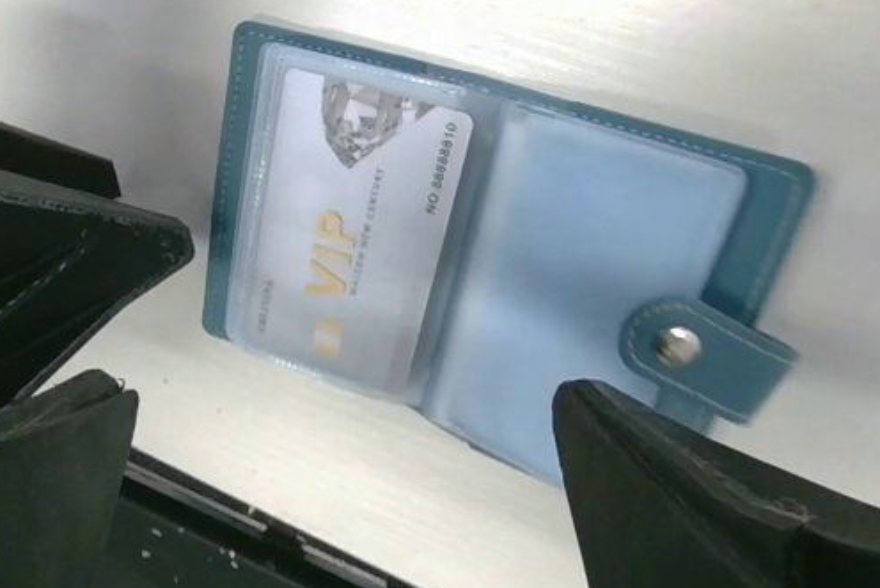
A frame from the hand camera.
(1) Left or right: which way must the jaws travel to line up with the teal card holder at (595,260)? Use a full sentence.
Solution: Compared with the jaws, the teal card holder at (595,260) is off to the right.
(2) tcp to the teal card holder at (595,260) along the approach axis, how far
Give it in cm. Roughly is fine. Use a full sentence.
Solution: Projected onto the approach axis, the distance from the fingertips to the teal card holder at (595,260) comes to 5cm.
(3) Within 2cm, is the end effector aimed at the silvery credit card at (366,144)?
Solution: yep
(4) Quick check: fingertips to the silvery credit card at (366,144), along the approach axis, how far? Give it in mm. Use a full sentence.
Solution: The along-axis distance from the fingertips to the silvery credit card at (366,144) works out to 82mm.
